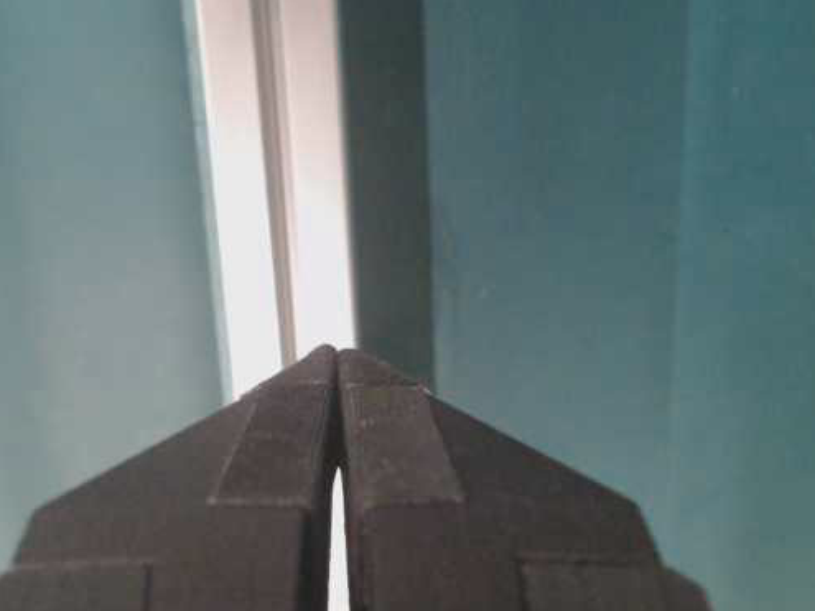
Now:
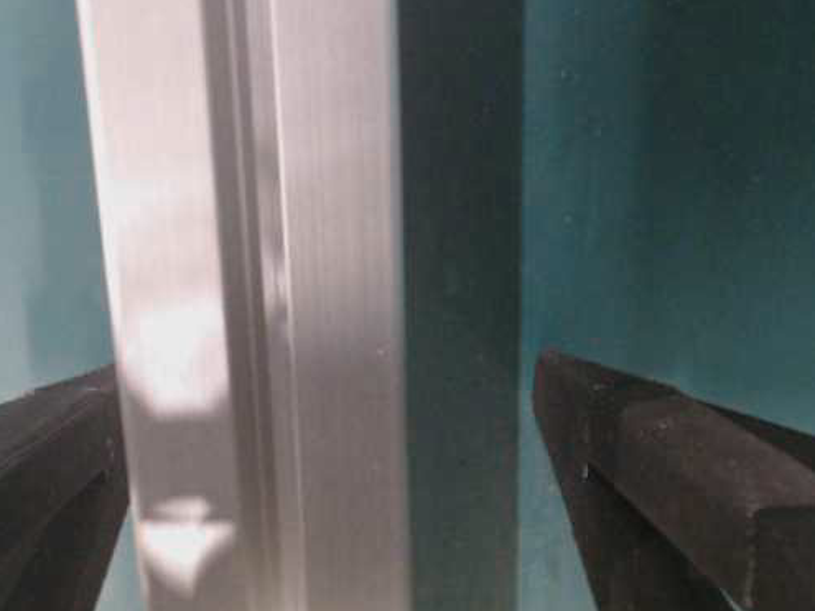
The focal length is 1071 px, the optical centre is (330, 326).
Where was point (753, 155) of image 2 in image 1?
[561, 35]
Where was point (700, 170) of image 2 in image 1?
[531, 44]
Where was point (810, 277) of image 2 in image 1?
[599, 108]
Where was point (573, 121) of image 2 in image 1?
[456, 16]
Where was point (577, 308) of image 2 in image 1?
[463, 129]
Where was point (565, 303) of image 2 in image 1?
[456, 126]
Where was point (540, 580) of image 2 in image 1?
[449, 302]
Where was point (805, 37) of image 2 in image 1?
out of view
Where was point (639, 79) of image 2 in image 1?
out of view
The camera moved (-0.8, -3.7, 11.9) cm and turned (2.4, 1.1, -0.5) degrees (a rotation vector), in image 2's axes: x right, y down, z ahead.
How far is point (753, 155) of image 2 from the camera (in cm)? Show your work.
Same point in image 1: (561, 35)
Lens distortion: small
Without the rotation = (561, 35) rotated by (-2.4, -1.1, 0.5) degrees = (540, 86)
Shift in x = 540 - 753 = -213 px
Pixels from centre = 540 - 330 = 210 px
Depth = (focal length * move right - pixels from centre * move ahead) / shift = (1071 * (-0.8) - 210 * 11.9) / (-213) = (-856.8 - 2499) / (-213) = -3355.8 / (-213) = 15.8 cm
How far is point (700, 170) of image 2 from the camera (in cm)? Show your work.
Same point in image 1: (531, 44)
Lens distortion: small
Without the rotation = (531, 44) rotated by (-2.4, -1.1, 0.5) degrees = (510, 94)
Shift in x = 510 - 700 = -190 px
Pixels from centre = 510 - 330 = 180 px
Depth = (focal length * move right - pixels from centre * move ahead) / shift = (1071 * (-0.8) - 180 * 11.9) / (-190) = (-856.8 - 2142) / (-190) = -2998.8 / (-190) = 15.8 cm
